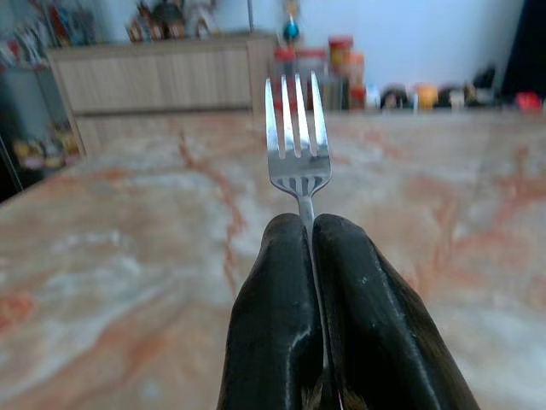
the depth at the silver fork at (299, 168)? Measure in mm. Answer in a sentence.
The distance between the lens and the silver fork at (299, 168) is 126 mm.
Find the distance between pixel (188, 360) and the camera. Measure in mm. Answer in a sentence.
The range from the camera to pixel (188, 360) is 216 mm.
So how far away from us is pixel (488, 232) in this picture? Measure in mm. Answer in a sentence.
From the viewpoint of this photo, pixel (488, 232) is 328 mm away.
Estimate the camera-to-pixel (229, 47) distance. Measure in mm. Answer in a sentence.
Pixel (229, 47) lies at roughly 897 mm from the camera.
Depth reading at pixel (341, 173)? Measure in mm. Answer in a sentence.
Pixel (341, 173) appears at a camera distance of 474 mm.
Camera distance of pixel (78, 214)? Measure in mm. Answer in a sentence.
In camera coordinates, pixel (78, 214) has a depth of 408 mm.
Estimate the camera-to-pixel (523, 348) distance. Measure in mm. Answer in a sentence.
Relative to the camera, pixel (523, 348) sits at a depth of 212 mm.
